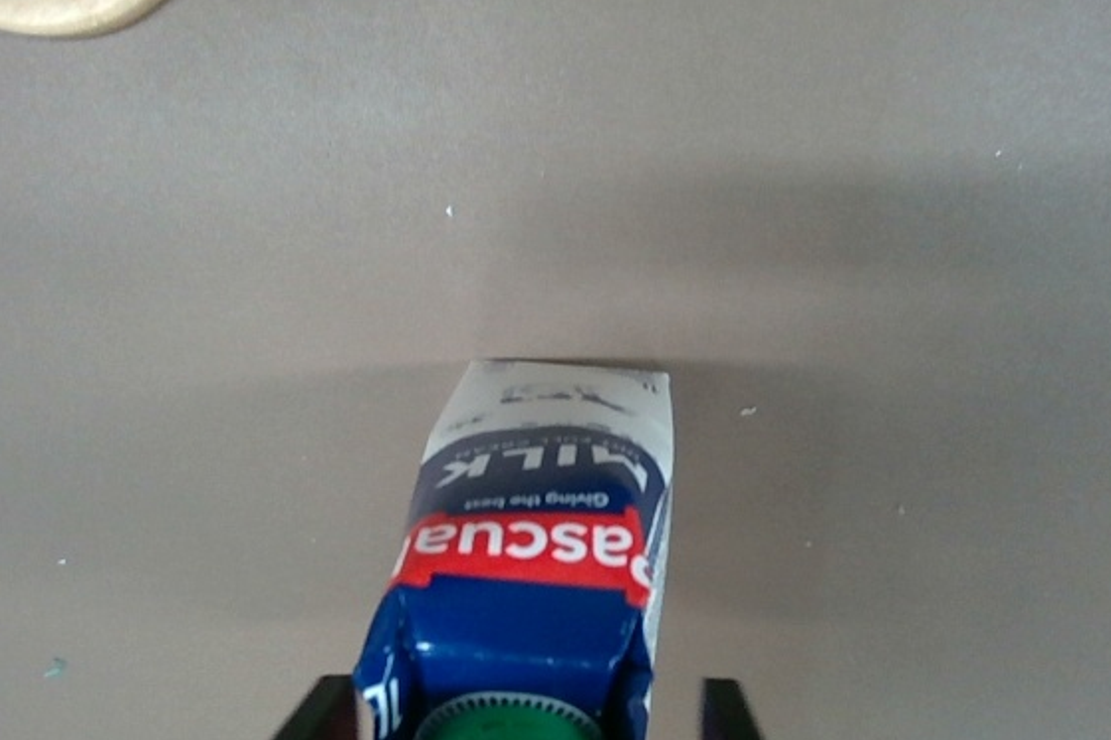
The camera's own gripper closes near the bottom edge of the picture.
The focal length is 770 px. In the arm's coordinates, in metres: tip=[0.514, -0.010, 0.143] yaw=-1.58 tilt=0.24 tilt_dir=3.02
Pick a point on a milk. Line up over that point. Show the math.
Milk: pixel (540, 496)
Spot straight below the gripper: (559, 481)
Error right in the picture ≈ 0.005 m (measured in the arm's xy plane; from this camera angle, the point appears left of the landing spot)
Error up in the picture ≈ 0.056 m
Picture right, in the arm's axes = (cos(yaw), sin(yaw)) = (cos(-1.58), sin(-1.58)) = (-0.009, -1.000)
Picture up, in the arm's axes = (-sin(yaw), cos(yaw)) = (1.000, -0.009)
Move = error right × picture right + error up × picture up = 0.005 × (-0.009, -1.000) + 0.056 × (1.000, -0.009) = (0.056, -0.006) m
Target = tip + move = (0.514, -0.010) + (0.056, -0.006) = (0.570, -0.016) m
Distance to move = √(0.056² + (-0.006)²) = 0.056 m
Lined up before moving (within 0.02 m)? 0.056 ≥ 0.02, so no
